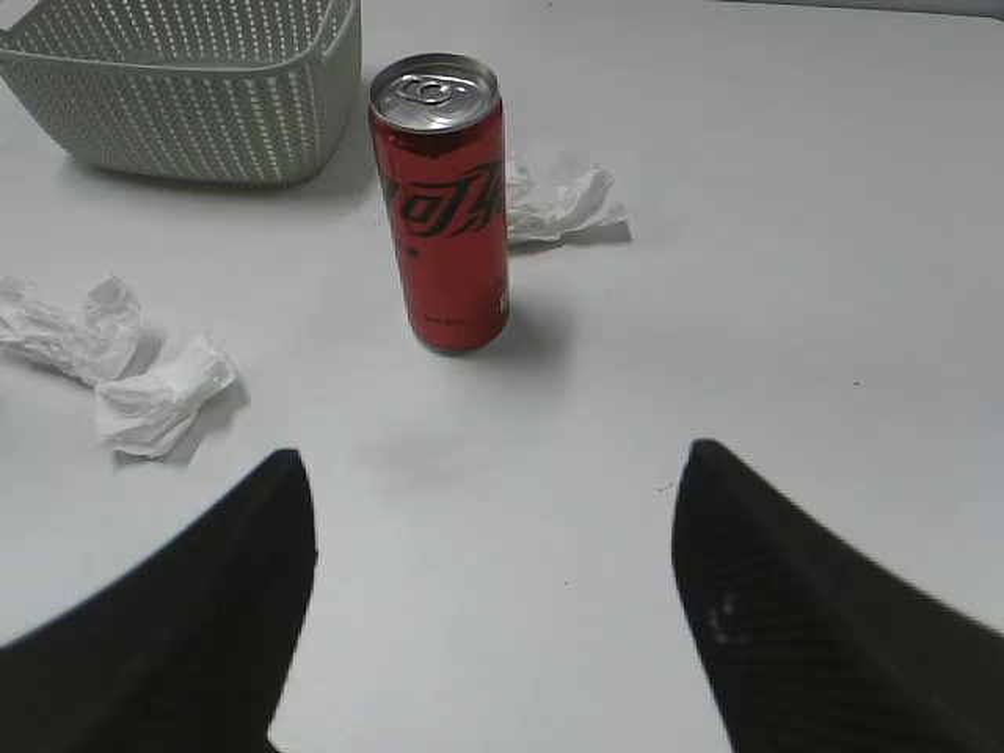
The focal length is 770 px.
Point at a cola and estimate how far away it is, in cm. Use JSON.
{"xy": [441, 203], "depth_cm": 32.2}
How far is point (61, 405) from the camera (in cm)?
38.9
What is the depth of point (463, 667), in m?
0.306
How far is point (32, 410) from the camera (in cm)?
38.8
